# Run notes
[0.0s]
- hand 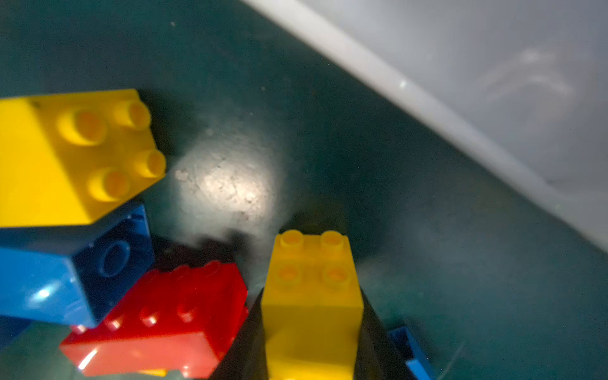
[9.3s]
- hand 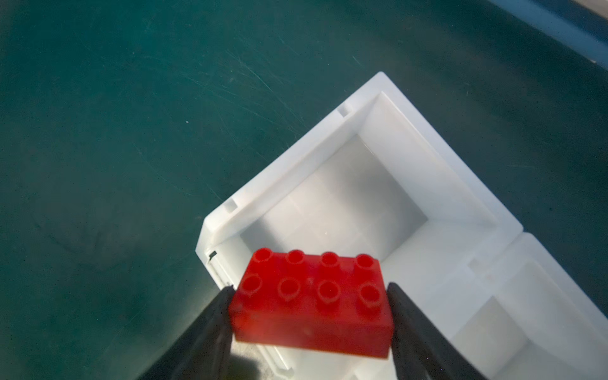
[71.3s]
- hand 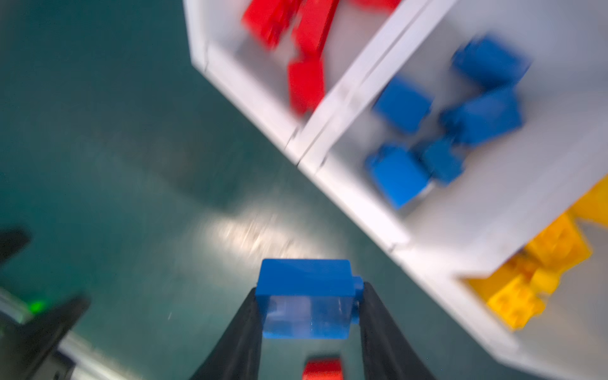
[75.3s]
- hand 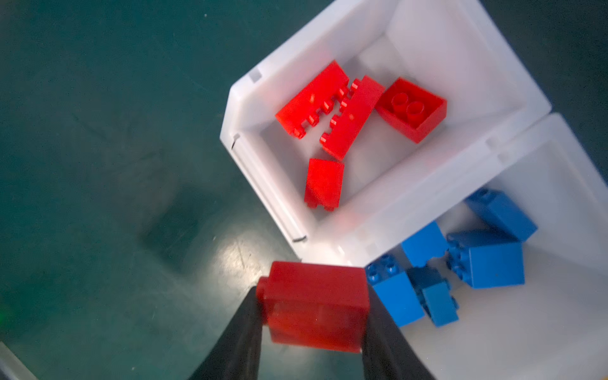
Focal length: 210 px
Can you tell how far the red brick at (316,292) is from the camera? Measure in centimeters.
about 7.8 centimeters
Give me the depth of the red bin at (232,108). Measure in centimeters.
about 14.8 centimeters
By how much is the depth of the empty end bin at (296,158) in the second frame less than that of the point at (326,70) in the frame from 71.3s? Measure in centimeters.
6.3 centimeters
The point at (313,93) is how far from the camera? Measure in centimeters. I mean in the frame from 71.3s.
about 18.4 centimeters
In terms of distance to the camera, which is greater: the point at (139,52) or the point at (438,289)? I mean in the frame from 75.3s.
the point at (139,52)
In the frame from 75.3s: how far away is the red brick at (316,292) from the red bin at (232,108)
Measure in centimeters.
about 12.3 centimeters
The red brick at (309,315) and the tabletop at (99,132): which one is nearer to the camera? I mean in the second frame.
the red brick
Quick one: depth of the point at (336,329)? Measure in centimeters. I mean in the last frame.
about 8.0 centimeters
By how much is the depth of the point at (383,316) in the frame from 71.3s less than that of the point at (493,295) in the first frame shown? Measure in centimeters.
3.2 centimeters
